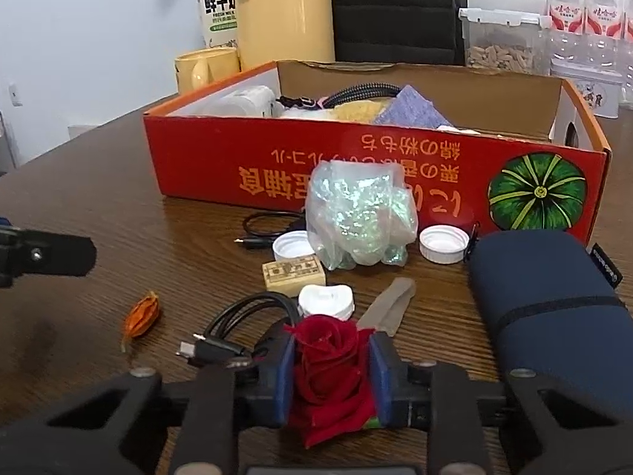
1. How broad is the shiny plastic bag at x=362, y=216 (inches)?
2.3 inches
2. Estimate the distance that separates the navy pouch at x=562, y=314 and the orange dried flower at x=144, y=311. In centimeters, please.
20.0 centimeters
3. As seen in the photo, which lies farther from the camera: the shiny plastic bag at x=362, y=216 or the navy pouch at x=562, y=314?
the shiny plastic bag
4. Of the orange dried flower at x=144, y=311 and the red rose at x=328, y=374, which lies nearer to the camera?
the red rose
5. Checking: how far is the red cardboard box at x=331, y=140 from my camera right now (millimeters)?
270 millimeters
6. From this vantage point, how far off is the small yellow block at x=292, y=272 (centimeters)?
23.8 centimeters
